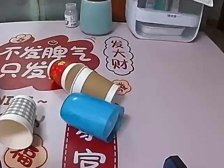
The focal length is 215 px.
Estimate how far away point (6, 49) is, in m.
0.646
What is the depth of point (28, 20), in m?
0.870
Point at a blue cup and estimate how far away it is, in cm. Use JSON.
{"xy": [90, 115], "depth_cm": 36.2}
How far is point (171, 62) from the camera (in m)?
0.584
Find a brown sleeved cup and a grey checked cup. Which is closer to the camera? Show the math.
Brown sleeved cup: at (95, 84), depth ≈ 42.0 cm
Grey checked cup: at (17, 122), depth ≈ 33.2 cm
Compare the depths: 33.2 < 42.0
Closer to the camera: grey checked cup
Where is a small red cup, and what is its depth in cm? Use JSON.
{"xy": [60, 70], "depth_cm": 45.8}
